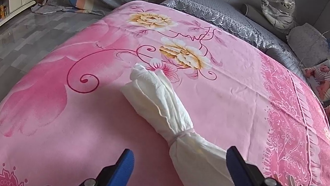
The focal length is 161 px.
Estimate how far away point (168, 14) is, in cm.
37.3
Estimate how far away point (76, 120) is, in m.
0.145
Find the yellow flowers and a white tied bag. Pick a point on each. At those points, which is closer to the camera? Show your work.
Yellow flowers: at (182, 55), depth ≈ 27.2 cm
White tied bag: at (169, 125), depth ≈ 14.8 cm
Comparison: 14.8 < 27.2
Closer to the camera: white tied bag
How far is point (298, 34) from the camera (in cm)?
147.9
